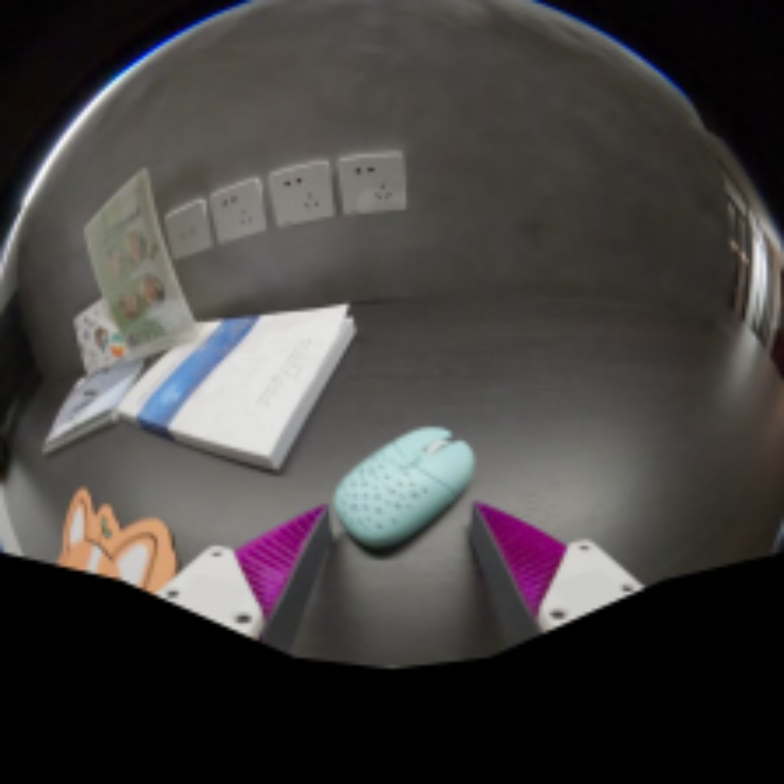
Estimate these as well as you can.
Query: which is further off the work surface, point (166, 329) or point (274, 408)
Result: point (166, 329)
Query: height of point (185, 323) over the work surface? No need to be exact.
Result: around 5 centimetres
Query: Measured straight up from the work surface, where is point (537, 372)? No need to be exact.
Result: around 0 centimetres
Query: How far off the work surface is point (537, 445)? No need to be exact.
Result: around 0 centimetres
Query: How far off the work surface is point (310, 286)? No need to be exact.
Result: around 4 centimetres
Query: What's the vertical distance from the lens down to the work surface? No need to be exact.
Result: around 20 centimetres
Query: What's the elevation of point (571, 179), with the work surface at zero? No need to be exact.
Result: around 21 centimetres
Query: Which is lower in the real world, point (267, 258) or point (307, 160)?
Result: point (267, 258)
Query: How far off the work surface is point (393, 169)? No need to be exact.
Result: around 21 centimetres
